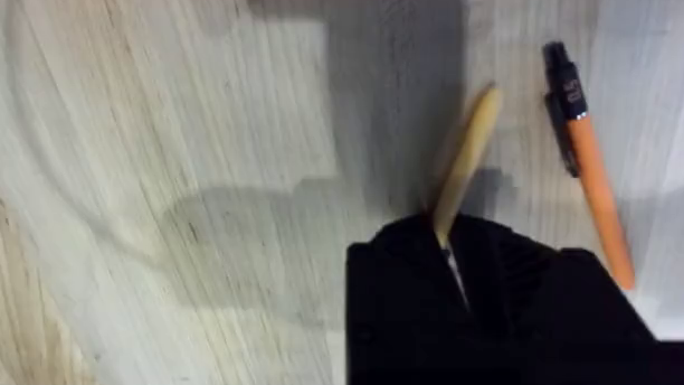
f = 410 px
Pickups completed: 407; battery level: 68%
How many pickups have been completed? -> 407 pickups have been completed.
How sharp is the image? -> It is somewhat blurry, with soft edges and little fine detail.
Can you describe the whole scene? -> The view looks down on a light wood-grain surface with a dark gripper coming in from the bottom. A slim tan object with a rounded end sticks out from between the gripper's jaws, and an orange and black pen or mechanical pencil lies to its right. Soft grey shadows fall across the surface.
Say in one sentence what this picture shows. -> A black gripper is at a thin tan stick-like object on a pale wood-grain surface, with an orange and black pen or mechanical pencil lying to the right.
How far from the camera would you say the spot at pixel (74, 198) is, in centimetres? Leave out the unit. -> 19.2
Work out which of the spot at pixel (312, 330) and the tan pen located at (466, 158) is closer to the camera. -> tan pen located at (466, 158)
